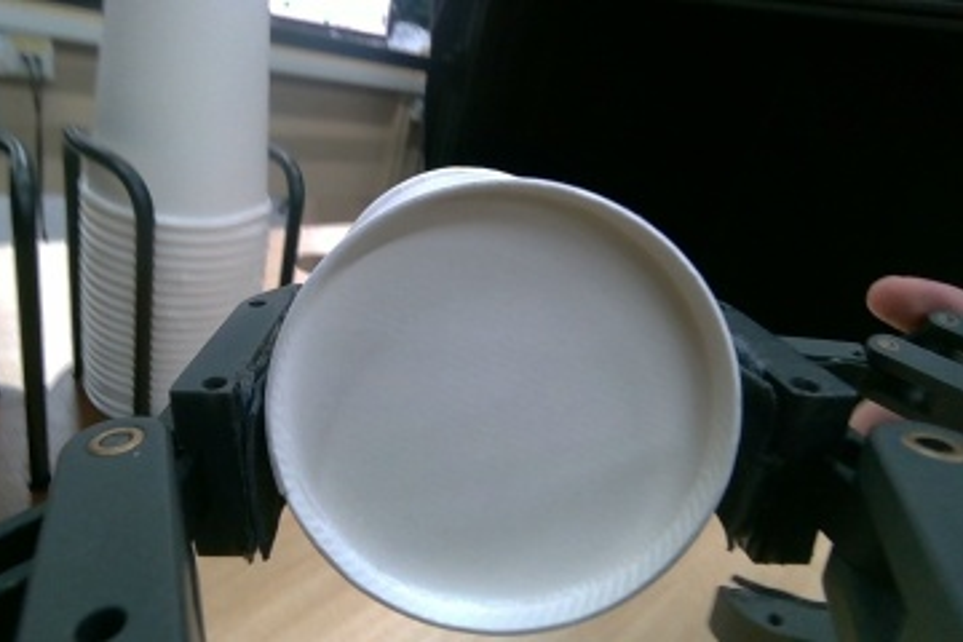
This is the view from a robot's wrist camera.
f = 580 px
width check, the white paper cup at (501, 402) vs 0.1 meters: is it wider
no

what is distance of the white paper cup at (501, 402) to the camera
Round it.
Roughly 8 centimeters from the viewpoint.

